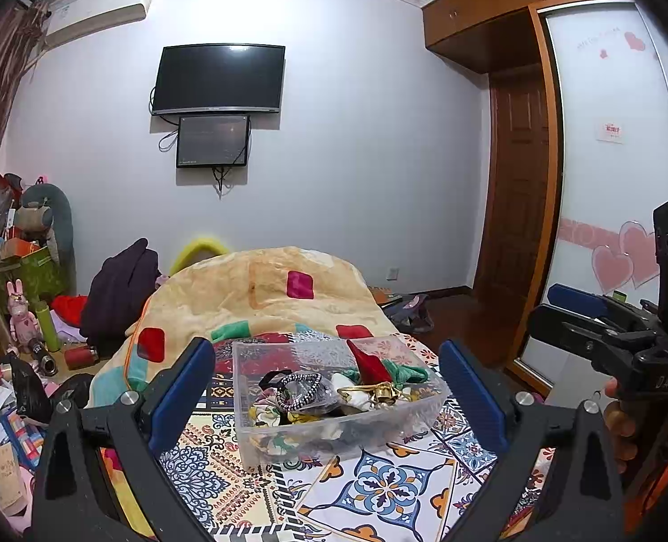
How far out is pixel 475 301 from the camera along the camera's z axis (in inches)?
88.29

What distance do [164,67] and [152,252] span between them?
107.3cm

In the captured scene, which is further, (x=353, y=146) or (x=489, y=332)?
(x=489, y=332)

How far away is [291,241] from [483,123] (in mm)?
1938

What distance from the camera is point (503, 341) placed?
1.602 meters

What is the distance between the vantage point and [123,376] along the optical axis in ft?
1.486

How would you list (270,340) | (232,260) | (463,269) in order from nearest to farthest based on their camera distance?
(270,340)
(232,260)
(463,269)

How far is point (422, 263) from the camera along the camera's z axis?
2091 mm

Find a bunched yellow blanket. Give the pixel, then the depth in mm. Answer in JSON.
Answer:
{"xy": [274, 291], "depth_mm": 788}

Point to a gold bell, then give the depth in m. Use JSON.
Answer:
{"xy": [384, 394], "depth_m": 0.277}

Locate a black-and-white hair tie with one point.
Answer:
(299,389)

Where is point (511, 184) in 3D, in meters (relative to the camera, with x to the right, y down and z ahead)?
(1.416, -0.671, 1.777)

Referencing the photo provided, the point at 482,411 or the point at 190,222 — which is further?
the point at 190,222

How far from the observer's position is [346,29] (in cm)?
129.6

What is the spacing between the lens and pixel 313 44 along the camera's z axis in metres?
1.275

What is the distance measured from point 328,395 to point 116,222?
162.2 centimetres

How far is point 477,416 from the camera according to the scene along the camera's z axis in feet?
0.247

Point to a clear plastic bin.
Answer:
(256, 439)

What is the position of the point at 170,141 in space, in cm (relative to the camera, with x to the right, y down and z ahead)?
(-90.8, -71.3, 120.7)

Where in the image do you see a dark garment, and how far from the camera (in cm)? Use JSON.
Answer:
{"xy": [122, 291], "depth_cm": 65.1}

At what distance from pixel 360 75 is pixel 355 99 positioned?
191 mm

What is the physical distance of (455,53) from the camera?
58.50 inches
